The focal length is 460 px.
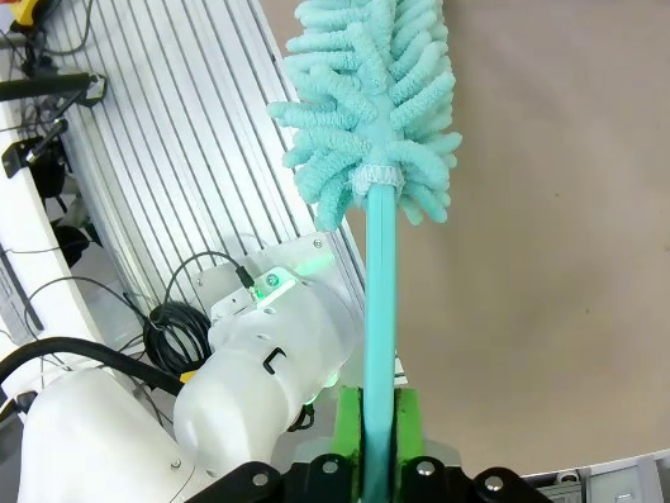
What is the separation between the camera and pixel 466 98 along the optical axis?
33.2cm

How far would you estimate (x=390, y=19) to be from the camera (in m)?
0.150

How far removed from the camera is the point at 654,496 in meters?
0.837

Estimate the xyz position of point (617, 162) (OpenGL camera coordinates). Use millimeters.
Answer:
(209, 69, -297)

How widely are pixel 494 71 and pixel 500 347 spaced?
9.30 inches

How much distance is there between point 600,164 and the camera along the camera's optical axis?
30.3cm

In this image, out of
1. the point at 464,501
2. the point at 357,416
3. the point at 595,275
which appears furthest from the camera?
the point at 595,275

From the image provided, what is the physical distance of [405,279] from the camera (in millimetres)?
408

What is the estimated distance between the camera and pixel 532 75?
304 mm

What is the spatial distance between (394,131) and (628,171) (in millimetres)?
251

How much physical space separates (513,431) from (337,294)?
0.884 feet

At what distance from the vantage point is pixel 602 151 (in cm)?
30.0

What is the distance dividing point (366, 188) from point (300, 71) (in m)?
0.050

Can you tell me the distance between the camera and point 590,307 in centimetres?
34.4

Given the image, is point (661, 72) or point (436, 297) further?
point (436, 297)

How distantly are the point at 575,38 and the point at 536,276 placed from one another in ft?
0.630

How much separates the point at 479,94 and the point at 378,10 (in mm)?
202

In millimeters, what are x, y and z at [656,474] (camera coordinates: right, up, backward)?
(819, -549, -872)

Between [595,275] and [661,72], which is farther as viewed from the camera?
[595,275]

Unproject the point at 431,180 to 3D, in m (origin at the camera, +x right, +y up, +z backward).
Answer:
(0.031, 0.023, -0.145)

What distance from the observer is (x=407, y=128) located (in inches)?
5.81

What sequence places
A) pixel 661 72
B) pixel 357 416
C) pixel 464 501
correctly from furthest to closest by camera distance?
pixel 661 72 > pixel 357 416 > pixel 464 501

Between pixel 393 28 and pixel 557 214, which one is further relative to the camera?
pixel 557 214
